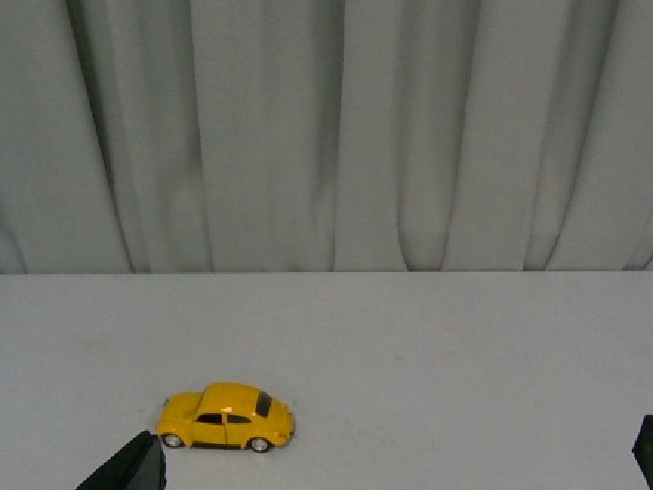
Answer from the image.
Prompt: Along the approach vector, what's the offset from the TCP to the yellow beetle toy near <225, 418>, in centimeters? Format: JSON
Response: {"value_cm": 24.2}

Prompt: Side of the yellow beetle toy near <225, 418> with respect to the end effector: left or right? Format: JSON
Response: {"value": "left"}

